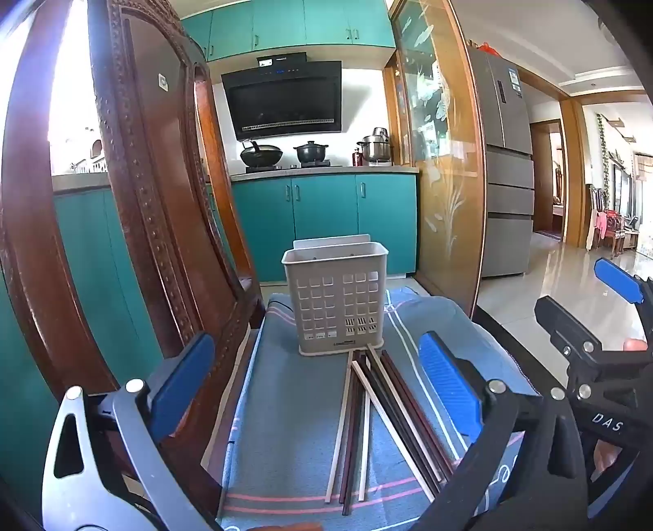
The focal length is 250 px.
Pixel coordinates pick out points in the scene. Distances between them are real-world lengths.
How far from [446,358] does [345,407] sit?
0.731 ft

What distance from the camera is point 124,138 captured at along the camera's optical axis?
14.0 centimetres

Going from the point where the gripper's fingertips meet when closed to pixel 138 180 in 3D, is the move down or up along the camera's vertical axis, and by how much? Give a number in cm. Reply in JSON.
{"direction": "up", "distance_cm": 10.3}

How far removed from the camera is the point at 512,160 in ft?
4.269

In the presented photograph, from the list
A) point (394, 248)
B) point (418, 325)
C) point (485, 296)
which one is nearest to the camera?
point (418, 325)

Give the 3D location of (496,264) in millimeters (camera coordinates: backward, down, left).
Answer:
(-1525, 4, -1355)

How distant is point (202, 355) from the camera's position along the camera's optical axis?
0.093 meters

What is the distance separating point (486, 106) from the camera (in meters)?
1.199

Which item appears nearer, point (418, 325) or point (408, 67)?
point (418, 325)

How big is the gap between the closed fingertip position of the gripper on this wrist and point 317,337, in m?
0.238

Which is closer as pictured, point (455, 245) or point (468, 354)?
point (468, 354)

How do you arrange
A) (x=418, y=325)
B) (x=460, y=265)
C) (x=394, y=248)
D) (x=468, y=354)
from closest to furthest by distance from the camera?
1. (x=468, y=354)
2. (x=418, y=325)
3. (x=460, y=265)
4. (x=394, y=248)

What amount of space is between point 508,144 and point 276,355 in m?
2.003

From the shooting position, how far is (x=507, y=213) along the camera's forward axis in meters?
1.420

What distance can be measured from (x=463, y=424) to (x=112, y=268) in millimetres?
800

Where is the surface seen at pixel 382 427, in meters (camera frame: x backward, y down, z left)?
(-0.222, 0.177, -0.072)

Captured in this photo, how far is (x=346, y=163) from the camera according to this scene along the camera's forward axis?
78.48 inches

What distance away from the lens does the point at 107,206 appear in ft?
1.669

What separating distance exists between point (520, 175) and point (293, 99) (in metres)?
1.849

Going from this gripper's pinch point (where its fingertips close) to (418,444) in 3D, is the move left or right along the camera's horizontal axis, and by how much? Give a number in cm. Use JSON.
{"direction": "right", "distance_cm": 10.4}

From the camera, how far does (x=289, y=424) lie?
23.7 centimetres

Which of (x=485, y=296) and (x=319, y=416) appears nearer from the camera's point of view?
(x=319, y=416)

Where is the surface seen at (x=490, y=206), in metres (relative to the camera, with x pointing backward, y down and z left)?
(-1.417, -0.401, -1.231)

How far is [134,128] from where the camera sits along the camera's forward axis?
0.153 metres

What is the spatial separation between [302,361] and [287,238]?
1.357 m

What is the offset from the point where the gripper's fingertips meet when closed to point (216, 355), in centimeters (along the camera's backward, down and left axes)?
(-10.6, 6.1, 10.4)

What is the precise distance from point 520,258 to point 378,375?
1.981m
